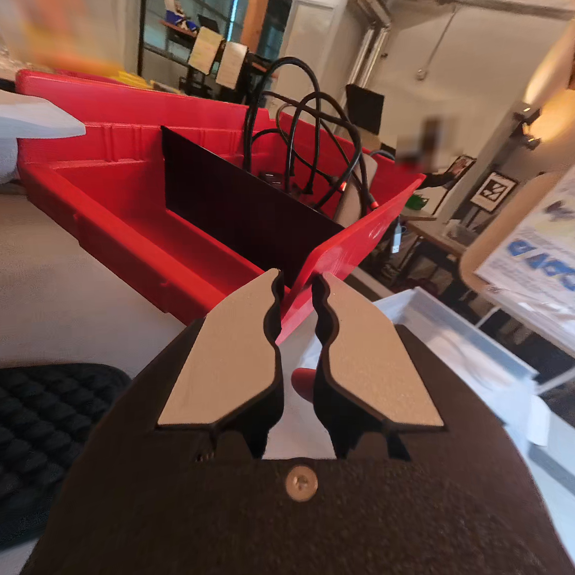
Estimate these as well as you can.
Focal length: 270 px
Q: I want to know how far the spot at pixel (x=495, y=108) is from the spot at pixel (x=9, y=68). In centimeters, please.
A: 484.5 centimeters
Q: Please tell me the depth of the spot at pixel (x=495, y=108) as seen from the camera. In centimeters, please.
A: 350.1 centimeters
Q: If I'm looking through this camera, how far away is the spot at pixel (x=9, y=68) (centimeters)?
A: 48.2 centimeters
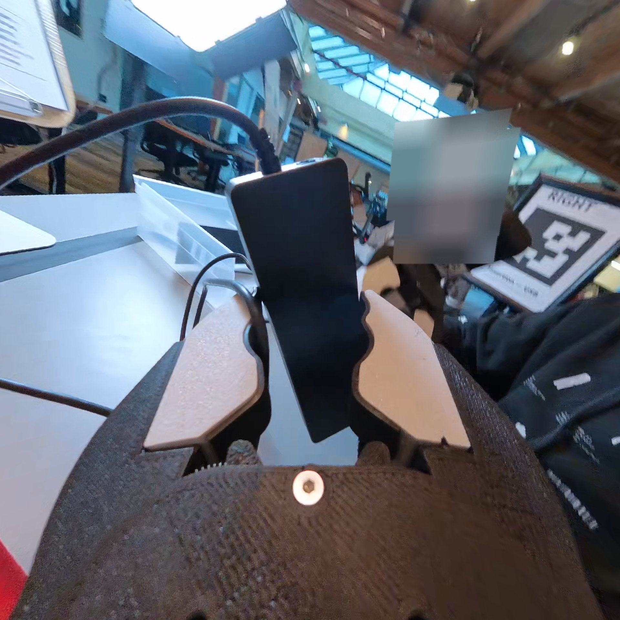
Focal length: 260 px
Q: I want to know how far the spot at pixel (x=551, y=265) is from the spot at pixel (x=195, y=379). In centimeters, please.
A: 85.4 centimeters
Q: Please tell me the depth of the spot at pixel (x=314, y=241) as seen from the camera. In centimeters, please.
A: 10.8 centimeters
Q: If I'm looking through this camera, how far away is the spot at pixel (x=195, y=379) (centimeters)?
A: 7.7 centimeters
